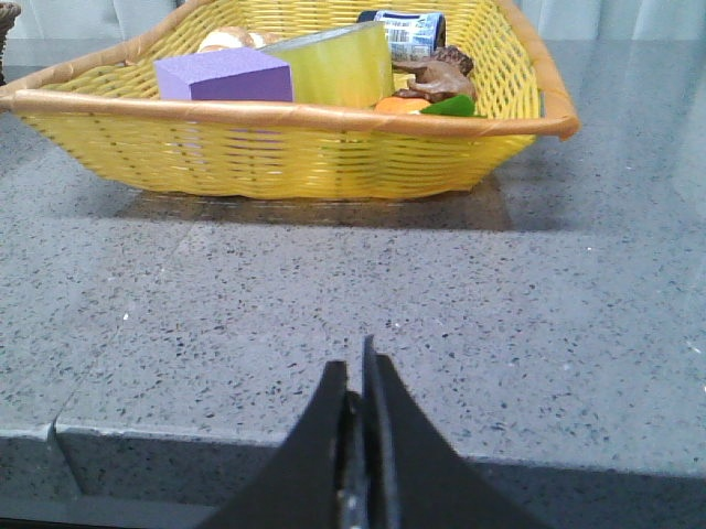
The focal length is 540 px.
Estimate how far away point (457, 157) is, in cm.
27.6
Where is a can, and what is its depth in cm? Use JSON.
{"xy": [408, 31], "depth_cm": 49.2}
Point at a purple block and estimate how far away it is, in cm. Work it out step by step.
Pixel: (222, 77)
Edges: (156, 72), (290, 75)
Apparent span = √((290 − 156)² + (75 − 72)²) = 134 px
Actual span ≈ 7.8 cm
Depth = focal length × actual span / apparent span = 540 × 7.8 / 134 = 31.4 cm
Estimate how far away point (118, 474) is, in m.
0.192
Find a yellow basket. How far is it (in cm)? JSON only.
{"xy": [288, 154], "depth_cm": 27.8}
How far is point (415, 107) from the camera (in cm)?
40.4
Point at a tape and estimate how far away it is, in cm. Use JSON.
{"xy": [337, 66], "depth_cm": 36.5}
